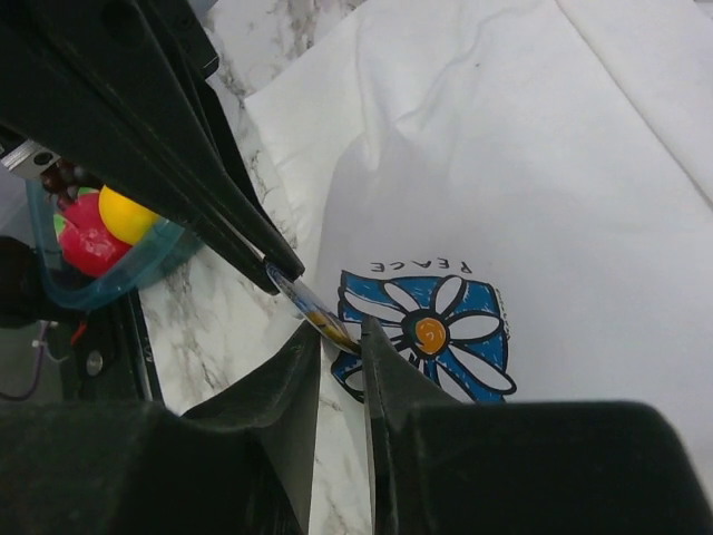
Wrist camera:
What depth would a depth sensor at the camera report for the spot at [594, 165], in cm?
31 cm.
What depth would a depth sensor at the camera report for the spot at [291, 269], in cm?
14 cm.
What depth would a depth sensor at the camera report for the spot at [287, 50], in cm?
48 cm.
What depth would a depth sensor at the camera report for the spot at [543, 231], in cm?
31 cm.
What depth would a depth sensor at the camera report for the spot at [593, 307], in cm?
29 cm.
What depth would a depth sensor at the camera report for the spot at [519, 164], in cm?
33 cm.
How far off is the spot at [519, 164] from the spot at [287, 50], in cm?
30 cm.
